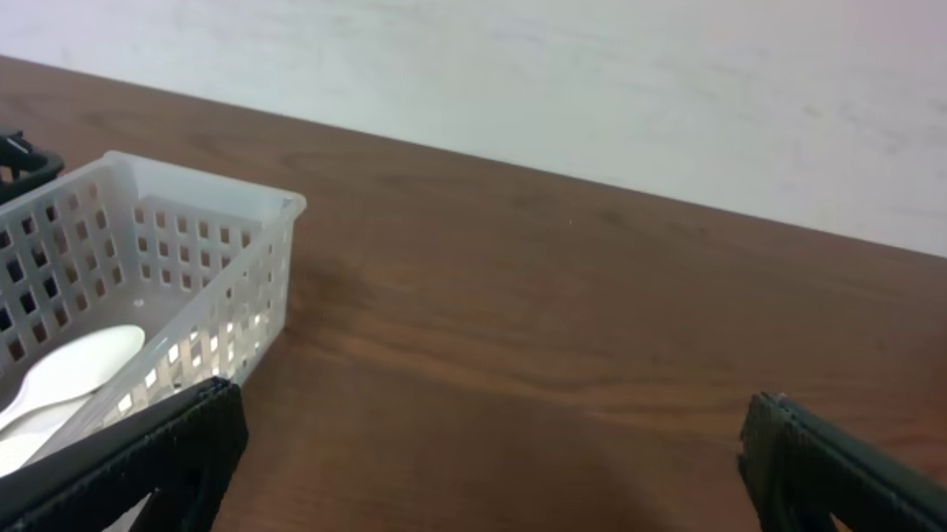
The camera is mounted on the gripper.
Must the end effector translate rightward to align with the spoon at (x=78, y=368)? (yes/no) No
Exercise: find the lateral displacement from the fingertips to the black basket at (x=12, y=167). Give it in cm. Left: 26.9 centimetres
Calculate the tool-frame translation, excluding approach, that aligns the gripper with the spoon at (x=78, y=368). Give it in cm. Left: 21.7 centimetres, then down: 10.9 centimetres
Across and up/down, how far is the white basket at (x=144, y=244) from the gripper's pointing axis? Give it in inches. Left: 8.6 inches, then down: 2.9 inches
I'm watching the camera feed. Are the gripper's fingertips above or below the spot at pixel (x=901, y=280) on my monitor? Below
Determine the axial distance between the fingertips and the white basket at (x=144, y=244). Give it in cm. 22.6 centimetres
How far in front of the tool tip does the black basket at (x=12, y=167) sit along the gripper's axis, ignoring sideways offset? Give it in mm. 211 millimetres
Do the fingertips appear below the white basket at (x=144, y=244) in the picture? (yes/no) Yes
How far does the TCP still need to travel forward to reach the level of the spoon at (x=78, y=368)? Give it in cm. 15.0 centimetres
